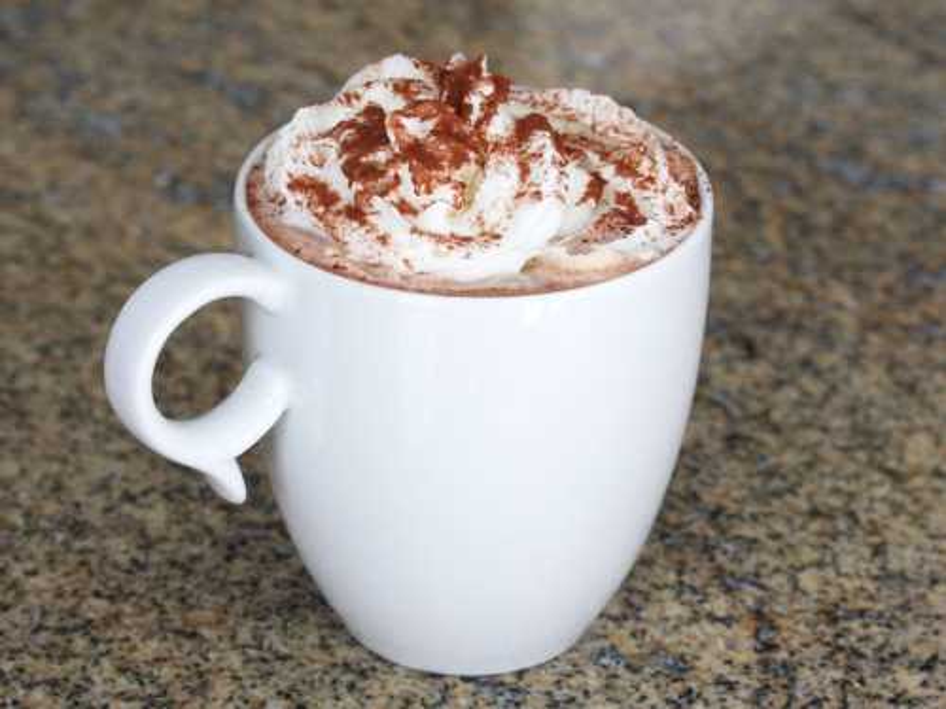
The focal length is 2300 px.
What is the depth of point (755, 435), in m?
0.534
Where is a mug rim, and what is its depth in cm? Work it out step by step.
Location: (411, 293)
Endpoints: (237, 218), (695, 248)
Size in pixels = sqrt((695 - 237)^2 + (248 - 218)^2) = 459 px
Physical size: about 8.5 cm
Depth = focal length * physical size / size in pixels = 2300 * 8.5 / 459 = 42.6 cm
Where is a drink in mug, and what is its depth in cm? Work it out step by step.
Location: (453, 350)
Endpoints: (430, 668), (470, 61)
Size in pixels = sqrt((470 - 430)^2 + (668 - 61)^2) = 608 px
Physical size: about 11.2 cm
Depth = focal length * physical size / size in pixels = 2300 * 11.2 / 608 = 42.4 cm
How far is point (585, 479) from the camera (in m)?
0.427
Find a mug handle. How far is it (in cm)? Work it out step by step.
Location: (152, 335)
Endpoints: (184, 259), (218, 494)
Size in pixels = sqrt((218 - 184)^2 + (494 - 259)^2) = 237 px
Physical size: about 4.3 cm
Depth = focal length * physical size / size in pixels = 2300 * 4.3 / 237 = 41.7 cm
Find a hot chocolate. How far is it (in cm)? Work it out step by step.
Location: (472, 184)
Endpoints: (252, 172), (699, 195)
Size in pixels = sqrt((699 - 252)^2 + (195 - 172)^2) = 448 px
Physical size: about 8.2 cm
Depth = focal length * physical size / size in pixels = 2300 * 8.2 / 448 = 42.1 cm
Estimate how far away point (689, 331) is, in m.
0.433
